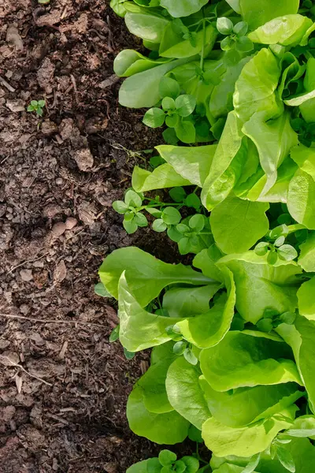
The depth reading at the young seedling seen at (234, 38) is 689 mm.
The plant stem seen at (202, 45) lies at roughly 735 mm from the camera.
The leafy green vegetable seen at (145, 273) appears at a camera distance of 755 mm.
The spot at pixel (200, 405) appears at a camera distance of 716 mm.
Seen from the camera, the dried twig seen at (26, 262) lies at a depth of 777 mm.
